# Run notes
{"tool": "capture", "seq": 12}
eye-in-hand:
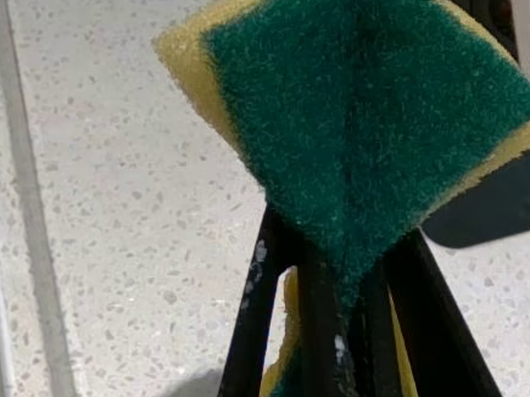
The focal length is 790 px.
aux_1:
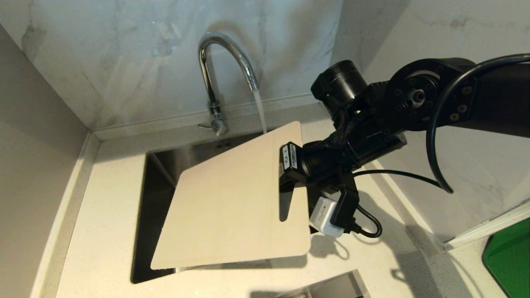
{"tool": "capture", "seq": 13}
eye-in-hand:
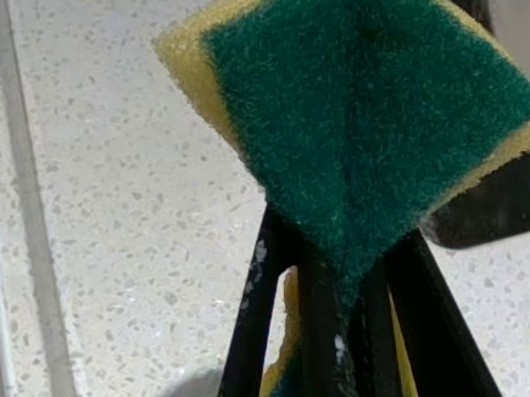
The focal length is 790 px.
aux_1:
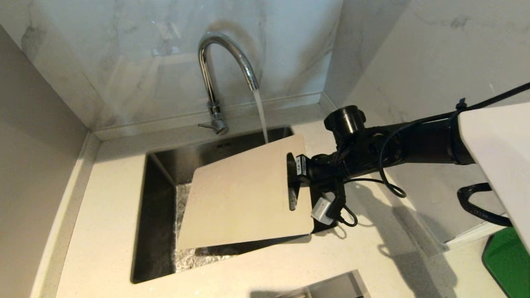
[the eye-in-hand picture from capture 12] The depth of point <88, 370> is 31.0 centimeters.
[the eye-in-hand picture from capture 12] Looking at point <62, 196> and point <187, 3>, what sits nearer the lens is point <62, 196>.
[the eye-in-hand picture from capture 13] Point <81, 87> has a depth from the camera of 37.9 centimeters.
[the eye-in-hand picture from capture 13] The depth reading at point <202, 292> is 32.6 centimeters.
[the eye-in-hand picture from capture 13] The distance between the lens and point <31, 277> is 32.6 centimeters.
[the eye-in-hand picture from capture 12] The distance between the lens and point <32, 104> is 37.5 centimeters.
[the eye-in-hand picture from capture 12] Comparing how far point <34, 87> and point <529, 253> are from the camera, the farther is point <34, 87>.
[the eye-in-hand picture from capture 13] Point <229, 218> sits 34.3 centimeters from the camera.
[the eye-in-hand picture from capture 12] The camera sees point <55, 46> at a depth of 39.2 centimeters.
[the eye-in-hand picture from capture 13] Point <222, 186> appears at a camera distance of 35.2 centimeters.
